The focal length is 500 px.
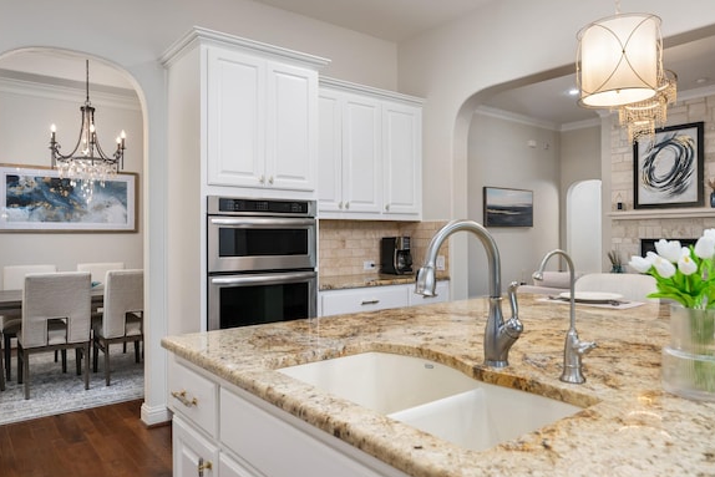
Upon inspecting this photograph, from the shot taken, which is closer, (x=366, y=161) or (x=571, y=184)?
(x=366, y=161)

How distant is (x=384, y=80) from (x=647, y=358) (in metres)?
3.69

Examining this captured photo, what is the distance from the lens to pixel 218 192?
2.97 meters

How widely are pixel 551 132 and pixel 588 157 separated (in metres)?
0.71

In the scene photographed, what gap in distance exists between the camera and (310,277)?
3.33m

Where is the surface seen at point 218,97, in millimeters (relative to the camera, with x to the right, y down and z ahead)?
(-821, -831, 2966)

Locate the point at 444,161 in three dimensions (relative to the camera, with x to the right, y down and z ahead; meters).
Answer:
(0.72, -0.64, 4.18)

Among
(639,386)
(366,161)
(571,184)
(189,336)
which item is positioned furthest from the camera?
(571,184)

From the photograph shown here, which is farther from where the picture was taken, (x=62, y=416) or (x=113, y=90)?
(x=113, y=90)

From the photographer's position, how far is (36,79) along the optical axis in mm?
5185

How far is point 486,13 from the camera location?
3.83 metres

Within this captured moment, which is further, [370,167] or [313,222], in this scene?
[370,167]

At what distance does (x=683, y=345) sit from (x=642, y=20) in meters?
1.81

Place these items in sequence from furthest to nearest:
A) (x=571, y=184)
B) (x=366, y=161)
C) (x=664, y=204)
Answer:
(x=571, y=184) → (x=664, y=204) → (x=366, y=161)

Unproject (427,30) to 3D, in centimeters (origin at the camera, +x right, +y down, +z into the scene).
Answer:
(60, -177, 429)

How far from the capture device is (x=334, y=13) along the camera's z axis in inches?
155

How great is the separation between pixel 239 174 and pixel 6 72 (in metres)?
3.58

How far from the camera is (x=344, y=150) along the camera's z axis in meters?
3.87

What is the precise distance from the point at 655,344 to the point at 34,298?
161 inches

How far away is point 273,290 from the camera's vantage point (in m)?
3.16

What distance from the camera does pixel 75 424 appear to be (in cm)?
328

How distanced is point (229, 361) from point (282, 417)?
296 millimetres

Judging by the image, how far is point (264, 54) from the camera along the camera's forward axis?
10.3 ft
